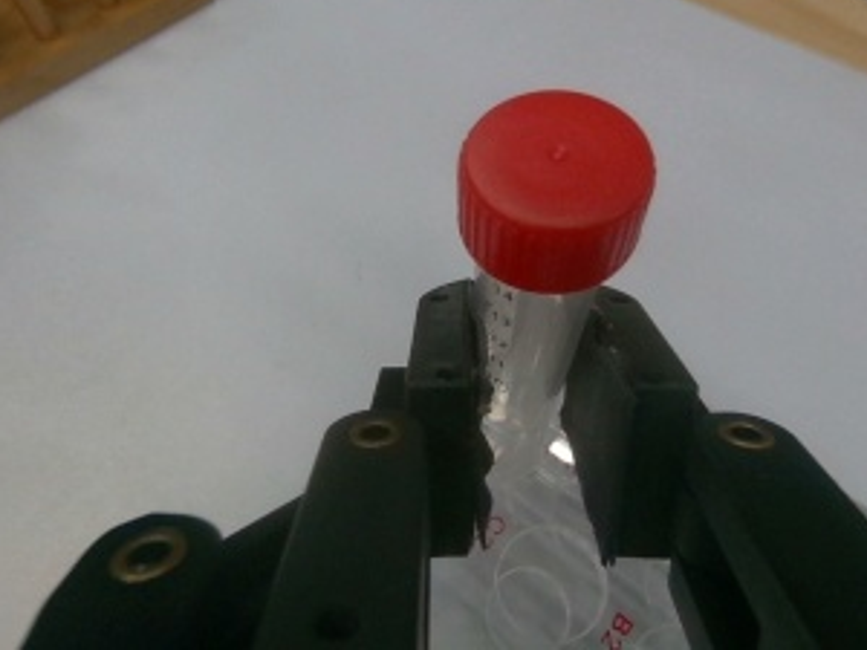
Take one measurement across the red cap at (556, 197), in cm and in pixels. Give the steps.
Physical span ≈ 1.8 cm
Edges: (556, 91), (556, 293)
Span in the image = 293 - 91 = 202 px
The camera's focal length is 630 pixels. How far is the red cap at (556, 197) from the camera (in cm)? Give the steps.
Distance from the camera = focal length * physical span / span in the image = 630 * 1.8 / 202 = 5.6 cm
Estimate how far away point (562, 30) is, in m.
0.29
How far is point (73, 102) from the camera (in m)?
0.26
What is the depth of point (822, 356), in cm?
20.0
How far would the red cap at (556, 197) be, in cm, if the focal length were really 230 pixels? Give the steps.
Distance from the camera = focal length * physical span / span in the image = 230 * 1.8 / 202 = 2.0 cm
